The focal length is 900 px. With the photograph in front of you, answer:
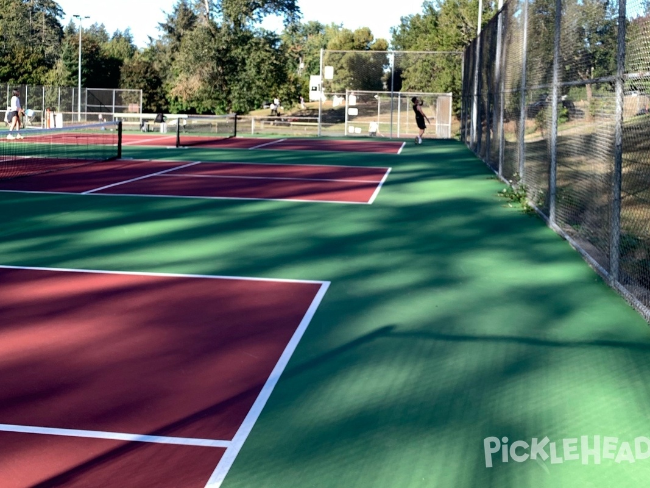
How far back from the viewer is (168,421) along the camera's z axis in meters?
4.93

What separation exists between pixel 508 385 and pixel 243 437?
1.78 meters

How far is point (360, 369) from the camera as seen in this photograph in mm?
5822

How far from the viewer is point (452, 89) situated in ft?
140

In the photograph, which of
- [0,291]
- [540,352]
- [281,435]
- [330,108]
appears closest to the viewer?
[281,435]

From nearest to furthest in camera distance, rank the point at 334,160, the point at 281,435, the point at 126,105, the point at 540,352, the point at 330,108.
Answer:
the point at 281,435 → the point at 540,352 → the point at 334,160 → the point at 126,105 → the point at 330,108

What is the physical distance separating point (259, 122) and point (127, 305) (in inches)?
1474

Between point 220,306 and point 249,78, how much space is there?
149 feet

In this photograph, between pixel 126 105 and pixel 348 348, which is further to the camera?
pixel 126 105

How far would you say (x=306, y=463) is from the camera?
14.5 feet

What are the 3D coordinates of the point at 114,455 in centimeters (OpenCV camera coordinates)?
(-105, 105, 447)

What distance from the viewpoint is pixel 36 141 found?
30.0m

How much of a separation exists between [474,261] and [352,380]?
4.21m

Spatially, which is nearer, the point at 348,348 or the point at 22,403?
the point at 22,403

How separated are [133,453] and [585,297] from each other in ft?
15.6

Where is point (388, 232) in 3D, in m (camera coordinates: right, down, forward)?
(0.81, -0.14, 11.38)

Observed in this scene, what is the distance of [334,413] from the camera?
16.6 feet

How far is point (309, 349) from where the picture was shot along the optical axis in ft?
20.5

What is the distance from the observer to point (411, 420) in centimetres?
496

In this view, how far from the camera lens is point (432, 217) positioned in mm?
12825

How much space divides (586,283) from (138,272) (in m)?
4.32

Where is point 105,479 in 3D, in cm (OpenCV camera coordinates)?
(-103, 110, 419)
